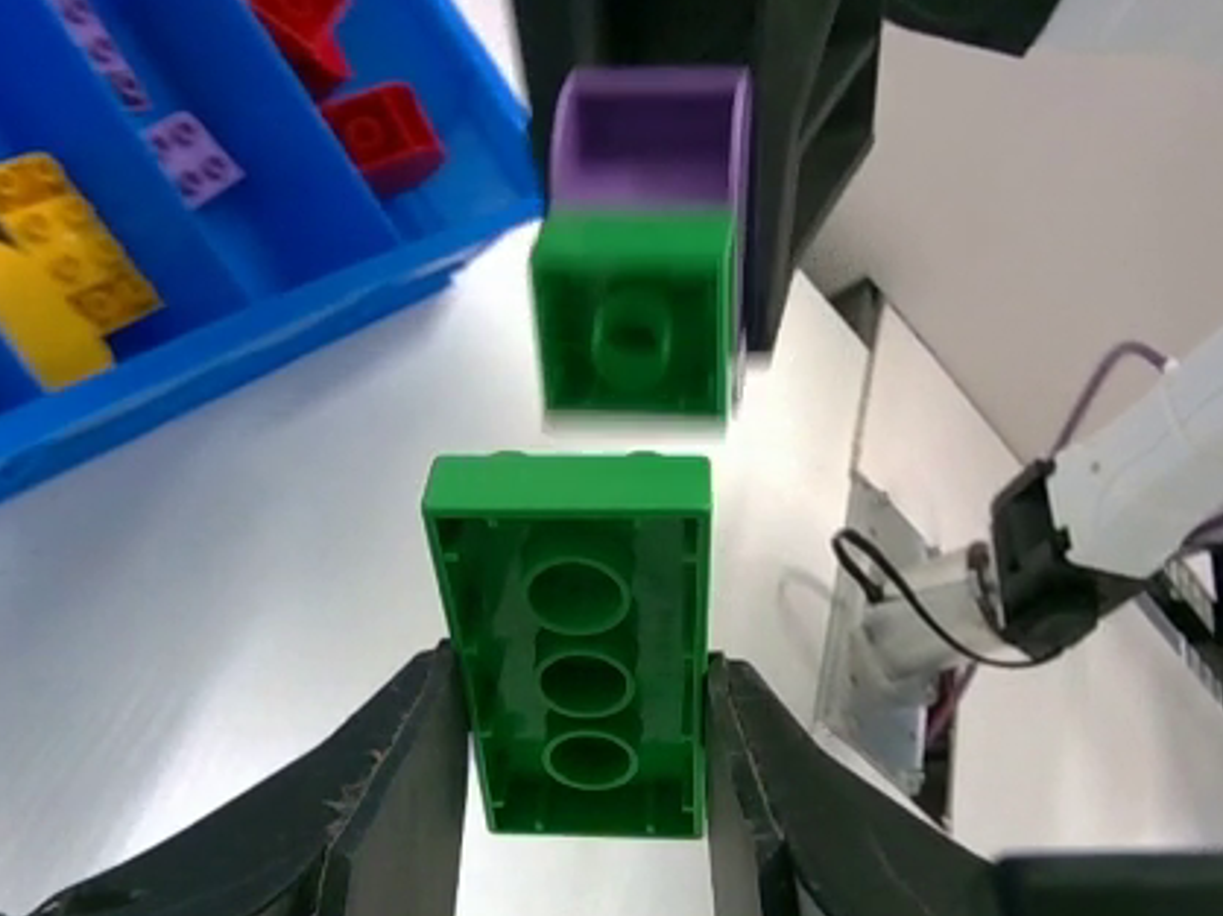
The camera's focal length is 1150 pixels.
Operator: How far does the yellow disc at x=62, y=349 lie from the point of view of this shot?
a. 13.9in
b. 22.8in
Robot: a
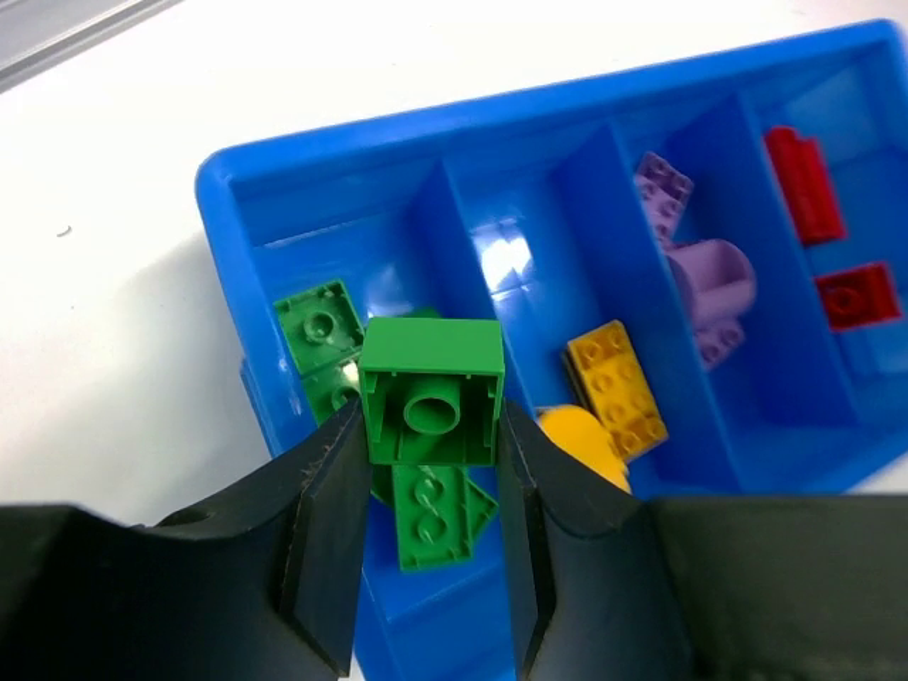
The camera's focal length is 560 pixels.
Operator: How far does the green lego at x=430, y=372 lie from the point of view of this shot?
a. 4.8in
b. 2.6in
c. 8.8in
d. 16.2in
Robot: a
